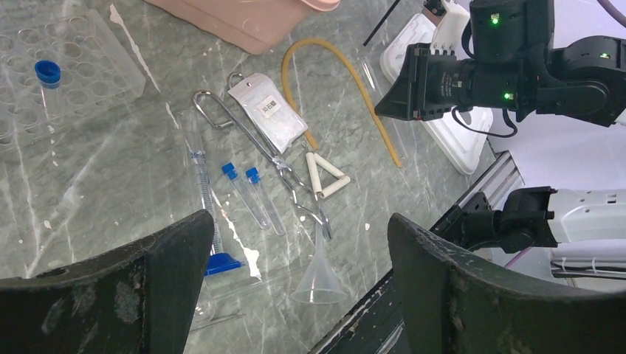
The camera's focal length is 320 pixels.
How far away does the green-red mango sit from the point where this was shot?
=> no green-red mango in this image
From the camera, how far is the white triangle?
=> 43.0 cm
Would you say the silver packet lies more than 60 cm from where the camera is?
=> no
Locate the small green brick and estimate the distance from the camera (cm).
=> can't see any small green brick
